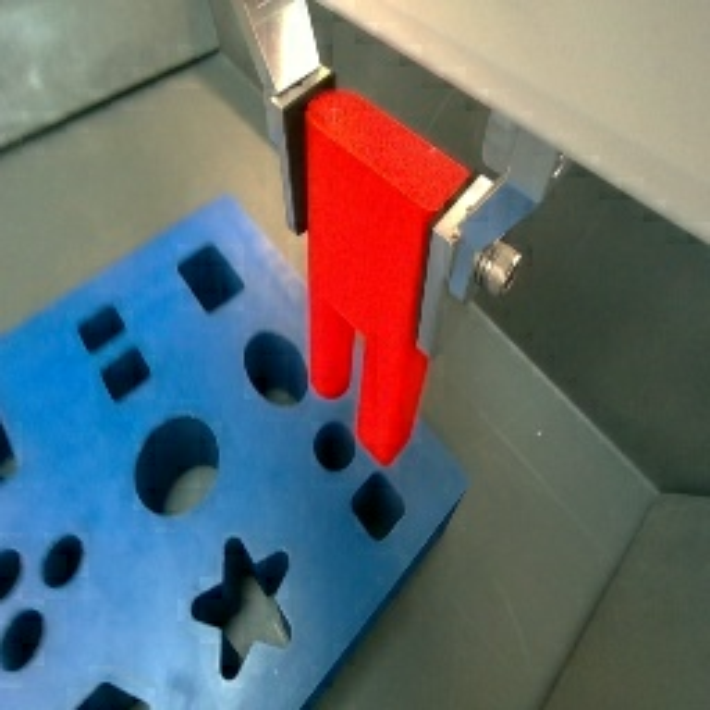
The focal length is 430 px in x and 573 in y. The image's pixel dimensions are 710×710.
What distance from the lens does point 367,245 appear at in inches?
4.98

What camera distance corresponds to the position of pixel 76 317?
26.3 cm

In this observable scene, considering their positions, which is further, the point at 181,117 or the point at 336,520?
the point at 181,117

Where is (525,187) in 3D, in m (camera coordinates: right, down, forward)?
(0.037, -0.026, 0.090)

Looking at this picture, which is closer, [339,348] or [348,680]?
[339,348]

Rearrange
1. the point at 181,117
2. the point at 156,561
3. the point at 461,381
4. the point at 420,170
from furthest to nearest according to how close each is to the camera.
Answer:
the point at 181,117 > the point at 461,381 > the point at 156,561 > the point at 420,170

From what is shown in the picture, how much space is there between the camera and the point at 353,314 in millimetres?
146

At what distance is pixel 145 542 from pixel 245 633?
0.226 feet

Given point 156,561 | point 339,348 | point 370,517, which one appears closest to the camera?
point 339,348

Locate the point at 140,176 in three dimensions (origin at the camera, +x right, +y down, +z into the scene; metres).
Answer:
(-0.193, -0.125, 0.402)

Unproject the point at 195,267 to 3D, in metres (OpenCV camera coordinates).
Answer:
(-0.105, -0.045, 0.299)

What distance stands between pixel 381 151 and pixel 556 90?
0.053 metres

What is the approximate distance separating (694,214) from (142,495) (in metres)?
0.238

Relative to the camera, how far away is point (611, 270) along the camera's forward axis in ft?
0.865

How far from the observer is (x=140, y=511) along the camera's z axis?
0.213 metres

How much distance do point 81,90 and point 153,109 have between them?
2.74 inches

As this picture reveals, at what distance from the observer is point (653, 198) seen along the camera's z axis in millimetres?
65

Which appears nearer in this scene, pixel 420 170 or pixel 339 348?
pixel 420 170

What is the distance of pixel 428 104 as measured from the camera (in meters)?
0.322

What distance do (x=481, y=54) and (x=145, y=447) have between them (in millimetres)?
218

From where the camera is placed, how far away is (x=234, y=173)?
410 millimetres

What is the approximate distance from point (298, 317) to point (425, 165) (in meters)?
0.168

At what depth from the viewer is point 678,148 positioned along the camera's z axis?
61 millimetres
